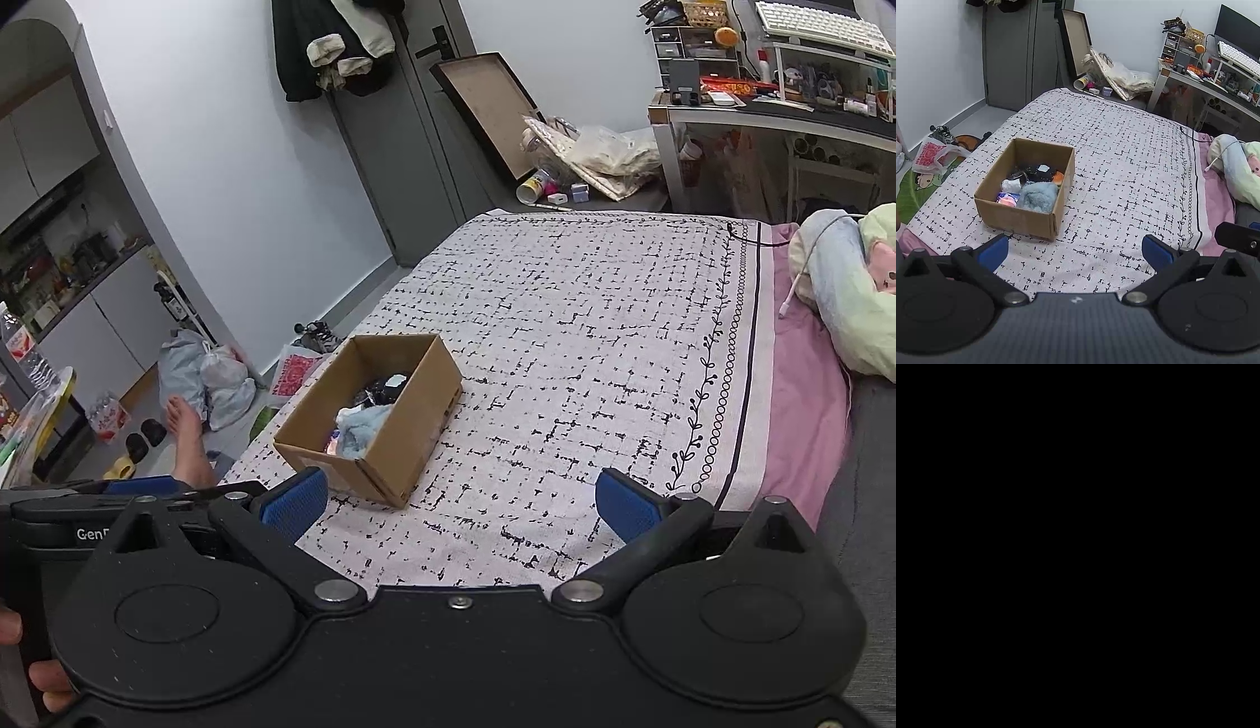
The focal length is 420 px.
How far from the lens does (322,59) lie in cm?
106.4

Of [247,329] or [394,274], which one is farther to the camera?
[394,274]

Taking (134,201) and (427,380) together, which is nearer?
(427,380)

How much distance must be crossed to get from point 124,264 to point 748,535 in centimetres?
270.6

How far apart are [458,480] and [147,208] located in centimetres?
144.9

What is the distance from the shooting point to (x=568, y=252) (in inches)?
28.36

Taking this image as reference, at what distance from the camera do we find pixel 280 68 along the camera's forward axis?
45.21 inches

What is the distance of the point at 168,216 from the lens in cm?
109.3

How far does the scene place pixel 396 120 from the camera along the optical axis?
142.7cm

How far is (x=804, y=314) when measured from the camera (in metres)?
0.421

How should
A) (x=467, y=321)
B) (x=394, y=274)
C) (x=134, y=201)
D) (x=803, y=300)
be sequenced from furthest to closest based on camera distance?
1. (x=394, y=274)
2. (x=134, y=201)
3. (x=467, y=321)
4. (x=803, y=300)

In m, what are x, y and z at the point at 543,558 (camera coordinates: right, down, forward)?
(0.070, 0.159, 0.322)

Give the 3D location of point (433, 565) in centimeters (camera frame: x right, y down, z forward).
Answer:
(-2.6, 18.6, 36.4)

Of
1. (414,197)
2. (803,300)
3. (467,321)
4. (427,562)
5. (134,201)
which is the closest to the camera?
(427,562)

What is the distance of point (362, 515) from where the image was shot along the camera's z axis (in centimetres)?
44.3

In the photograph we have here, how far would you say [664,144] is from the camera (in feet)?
2.271

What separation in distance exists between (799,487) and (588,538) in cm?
21.5

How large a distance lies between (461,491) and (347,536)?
0.135m

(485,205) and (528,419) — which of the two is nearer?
(528,419)

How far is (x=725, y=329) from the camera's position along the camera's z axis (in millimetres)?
451

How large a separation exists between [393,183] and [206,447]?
52.89 inches

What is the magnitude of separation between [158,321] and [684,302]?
261.6 cm

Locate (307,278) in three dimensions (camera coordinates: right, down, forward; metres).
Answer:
(-0.634, -0.374, 1.628)
